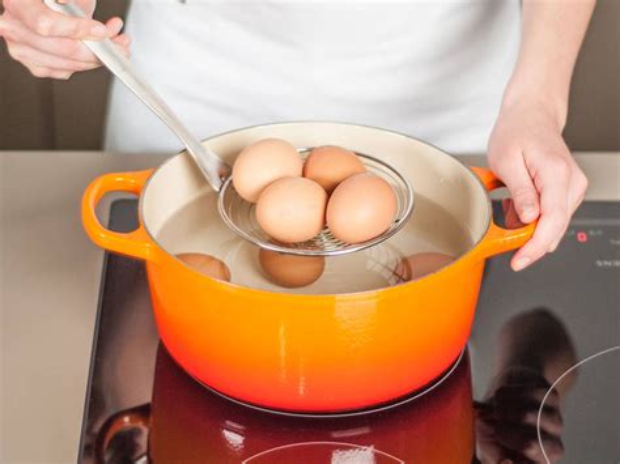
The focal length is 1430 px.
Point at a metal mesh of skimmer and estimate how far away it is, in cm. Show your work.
Position in the image: (325, 238)
Opposite edges: (229, 226), (412, 204)
Size in pixels = √((412 - 229)² + (226 - 204)²) = 184 px
True size ≈ 14.3 cm
Depth = focal length · true size / size in pixels = 1430 · 14.3 / 184 = 111.1 cm
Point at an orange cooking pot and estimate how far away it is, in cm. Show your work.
Position in the image: (314, 315)
Opposite edges: (90, 237), (526, 241)
Size in pixels = √((526 - 90)² + (241 - 237)²) = 436 px
True size ≈ 29.5 cm
Depth = focal length · true size / size in pixels = 1430 · 29.5 / 436 = 96.8 cm
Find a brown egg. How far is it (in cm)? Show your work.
Position in the image: (292, 209)
Opposite edges: (257, 218), (326, 200)
Size in pixels = √((326 - 257)² + (218 - 200)²) = 71 px
True size ≈ 5.2 cm
Depth = focal length · true size / size in pixels = 1430 · 5.2 / 71 = 104.7 cm
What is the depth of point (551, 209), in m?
1.02
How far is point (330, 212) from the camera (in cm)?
103.6
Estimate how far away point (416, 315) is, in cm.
94.1
